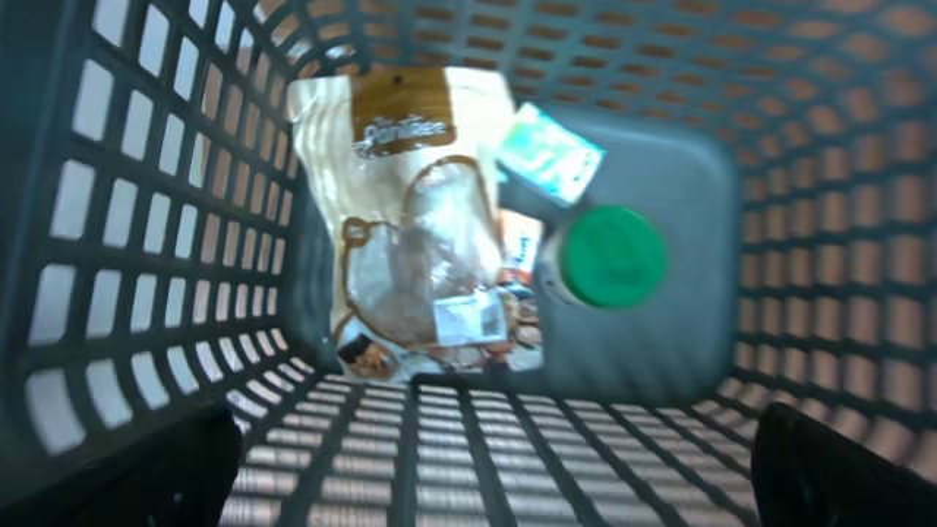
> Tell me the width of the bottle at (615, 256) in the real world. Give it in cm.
8.4 centimetres
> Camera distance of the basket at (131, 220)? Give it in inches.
7.4 inches
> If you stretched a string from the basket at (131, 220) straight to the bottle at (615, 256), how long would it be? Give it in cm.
25.5 centimetres
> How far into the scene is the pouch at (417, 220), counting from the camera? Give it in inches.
12.9 inches
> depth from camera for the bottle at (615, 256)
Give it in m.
0.302 metres
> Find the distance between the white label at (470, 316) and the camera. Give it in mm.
336 millimetres
